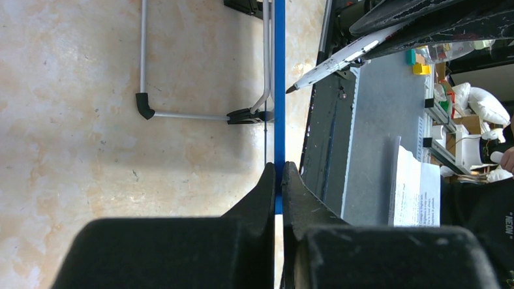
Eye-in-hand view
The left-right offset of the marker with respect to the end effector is 5.2 cm right.
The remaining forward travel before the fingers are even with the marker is 7.4 cm.
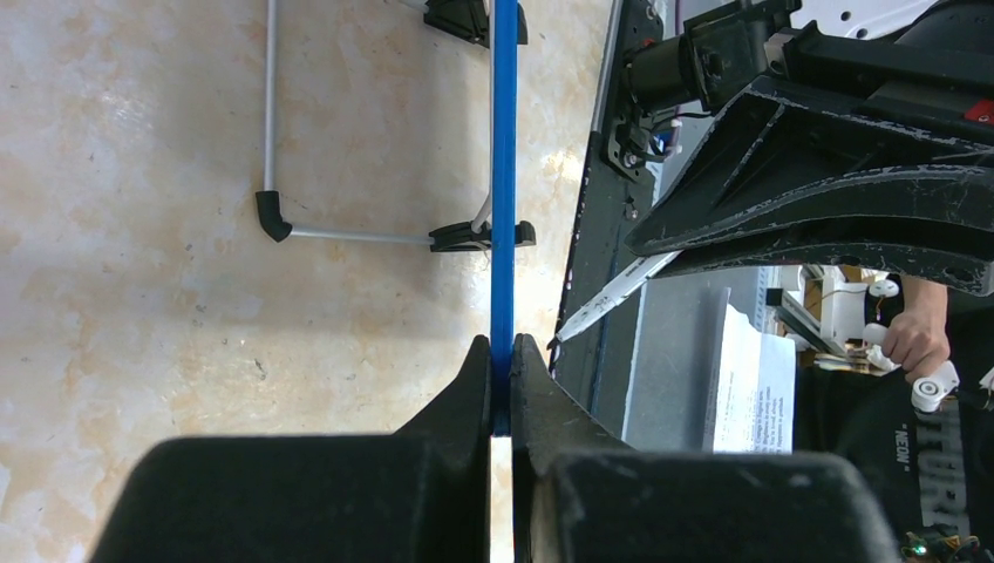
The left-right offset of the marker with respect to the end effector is 5.8 cm right.
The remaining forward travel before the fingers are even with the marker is 6.2 cm.
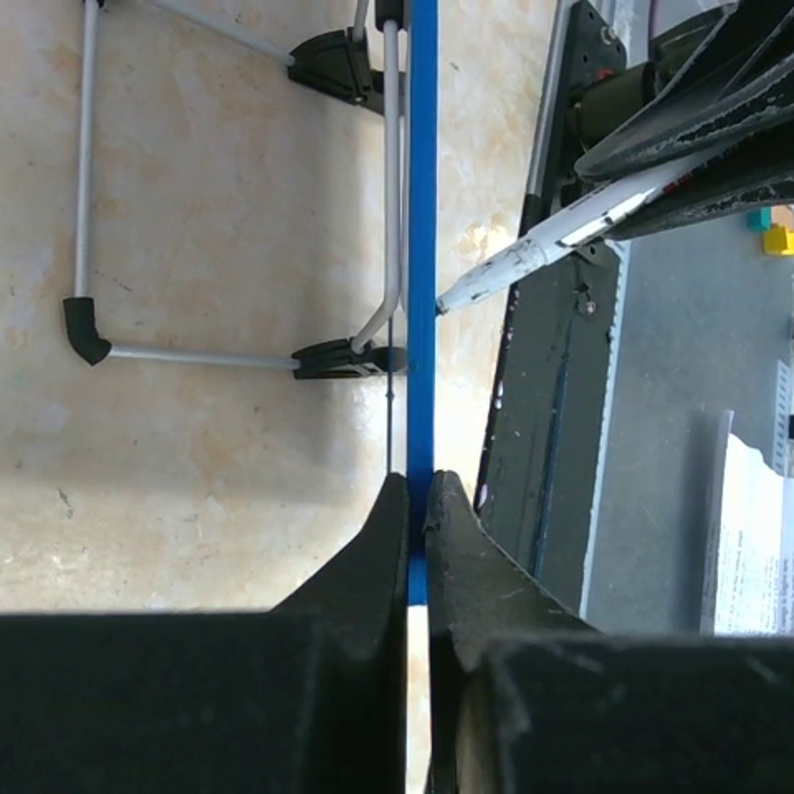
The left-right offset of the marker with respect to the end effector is 4.3 cm right.
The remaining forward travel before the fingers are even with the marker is 6.8 cm.
